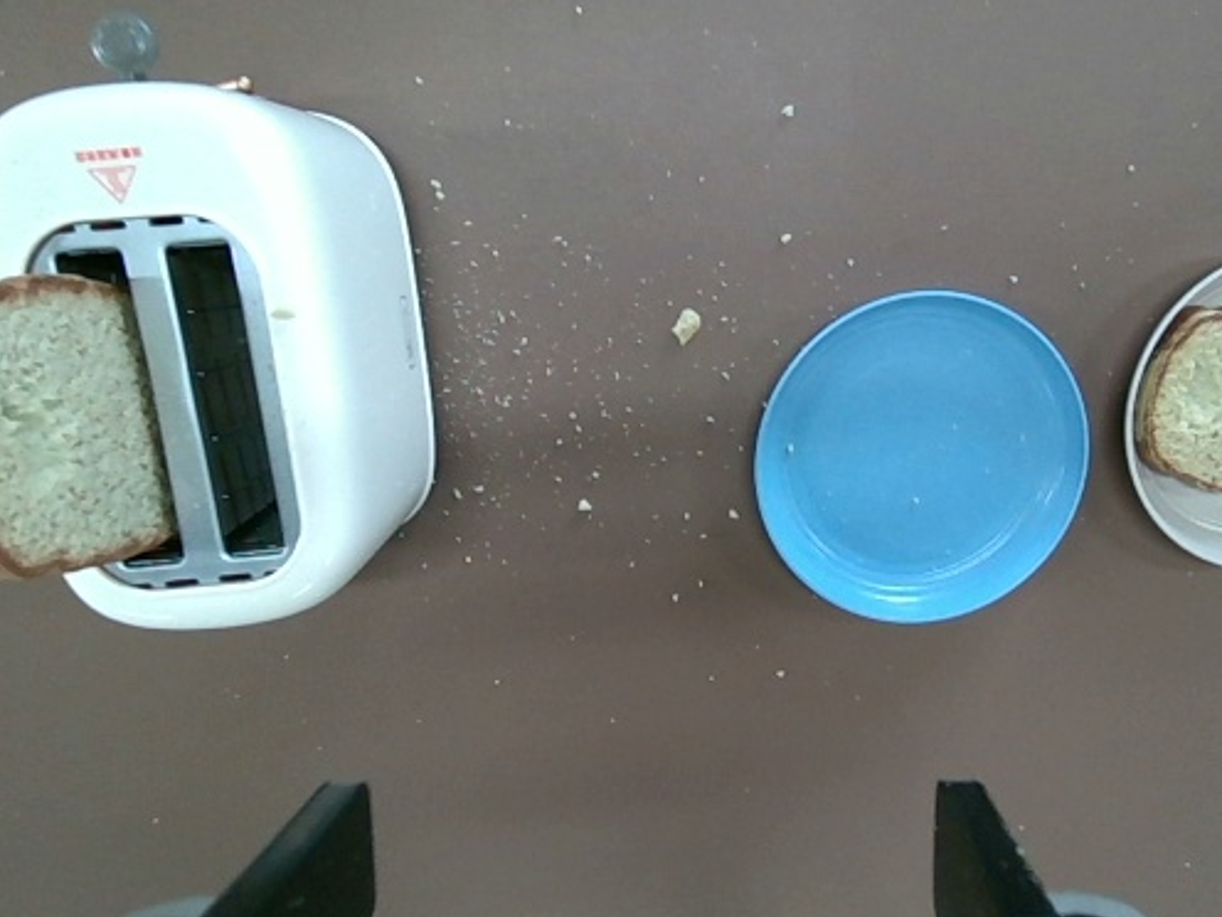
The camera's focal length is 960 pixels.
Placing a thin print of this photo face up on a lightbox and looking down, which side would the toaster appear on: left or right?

Left

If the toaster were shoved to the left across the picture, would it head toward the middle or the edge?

The edge

